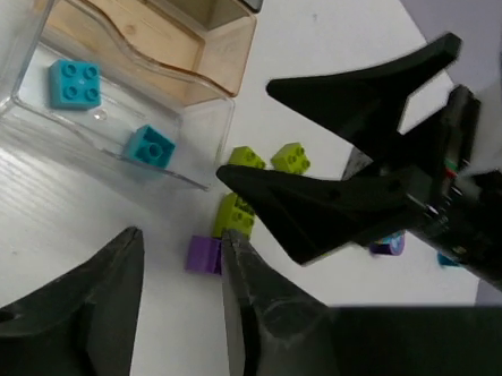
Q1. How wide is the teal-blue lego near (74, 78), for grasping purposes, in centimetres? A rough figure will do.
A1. 4

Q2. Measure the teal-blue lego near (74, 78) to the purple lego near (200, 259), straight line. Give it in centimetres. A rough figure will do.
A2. 25

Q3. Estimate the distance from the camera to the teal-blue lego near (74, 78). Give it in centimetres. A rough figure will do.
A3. 32

